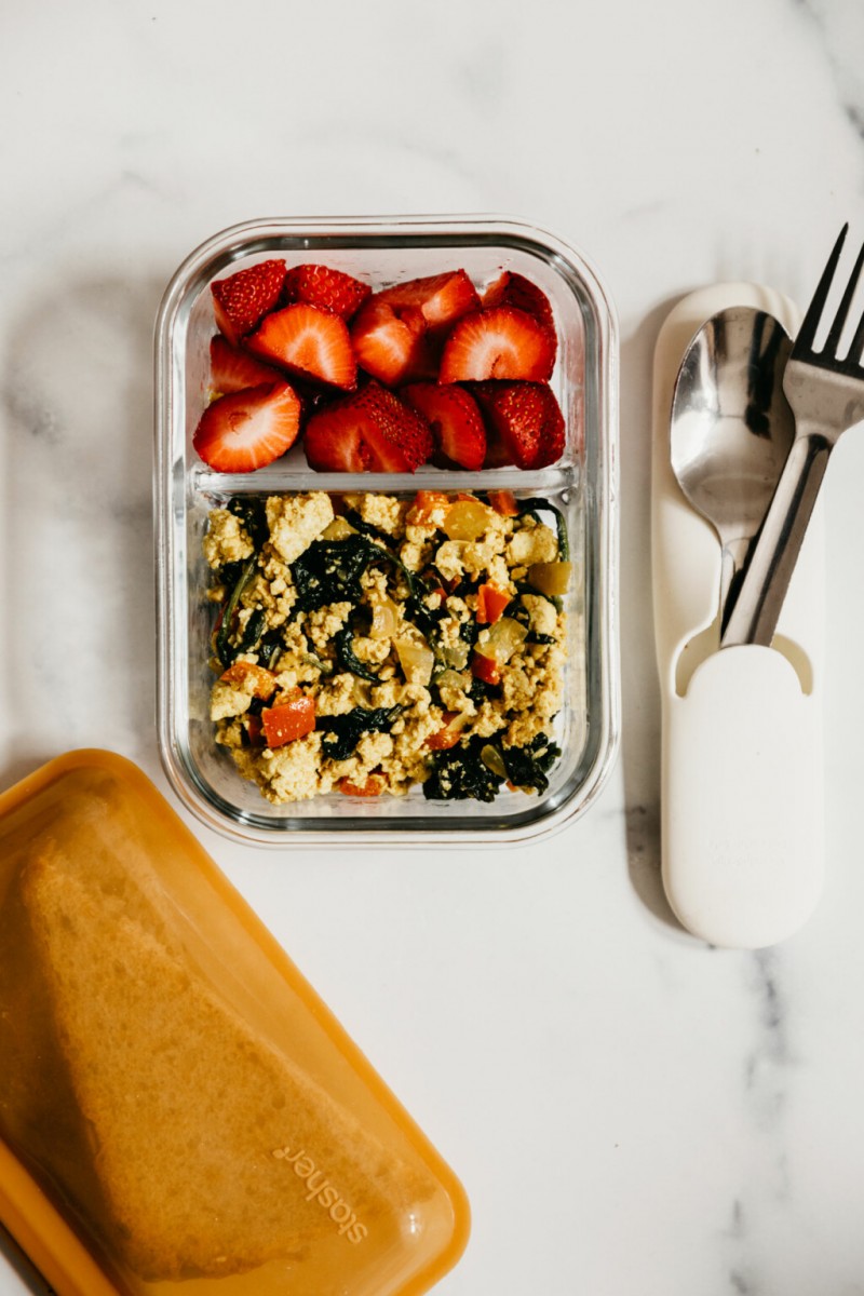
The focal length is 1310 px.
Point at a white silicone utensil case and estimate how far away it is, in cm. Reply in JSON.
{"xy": [734, 699], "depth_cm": 44.2}
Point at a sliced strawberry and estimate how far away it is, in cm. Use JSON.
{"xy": [368, 434], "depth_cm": 41.1}
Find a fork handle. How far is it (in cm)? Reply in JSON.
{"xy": [778, 543], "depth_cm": 43.5}
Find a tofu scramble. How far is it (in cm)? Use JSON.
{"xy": [388, 642], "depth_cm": 42.1}
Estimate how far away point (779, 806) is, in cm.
44.5
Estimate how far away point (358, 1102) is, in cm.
45.2
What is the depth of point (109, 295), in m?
0.463
